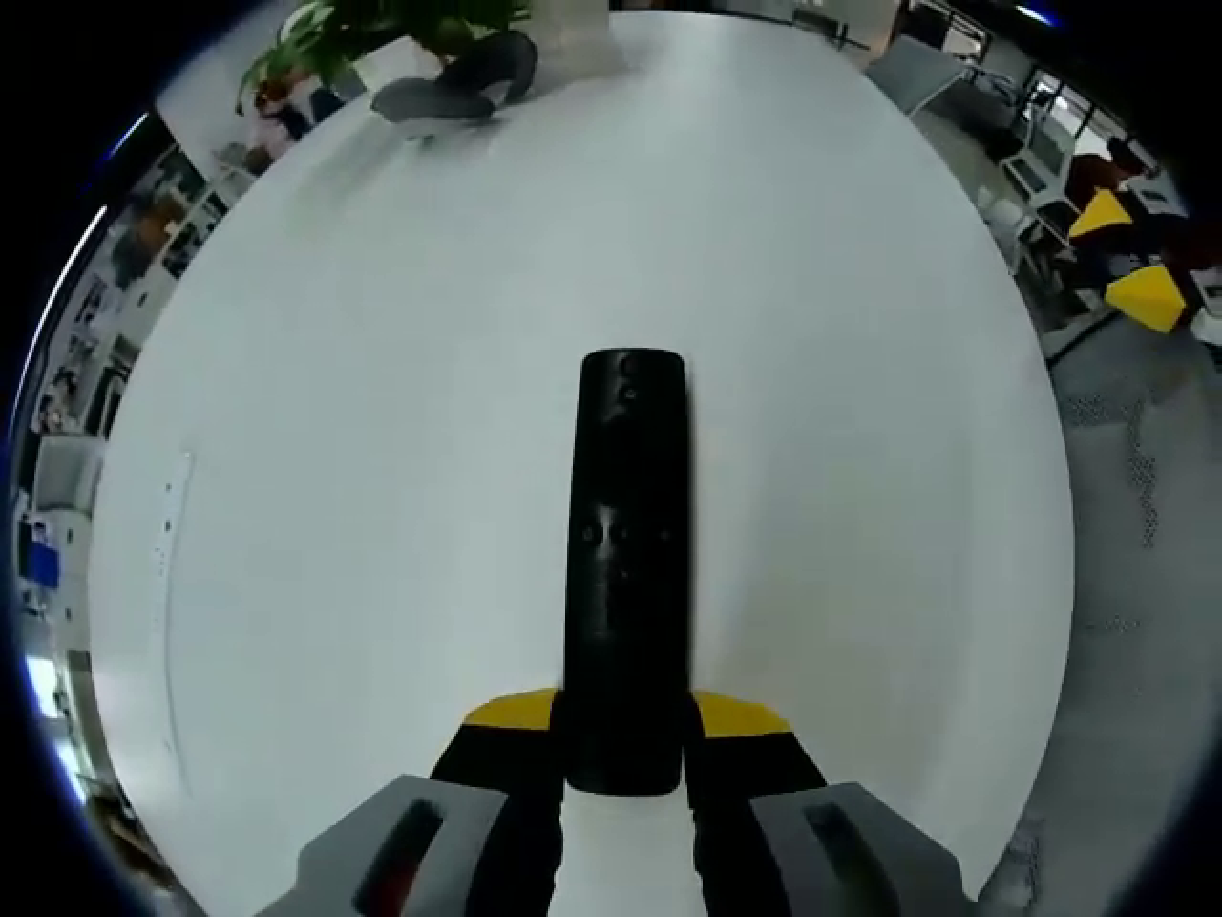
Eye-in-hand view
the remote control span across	36mm
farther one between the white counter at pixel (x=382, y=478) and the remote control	the white counter
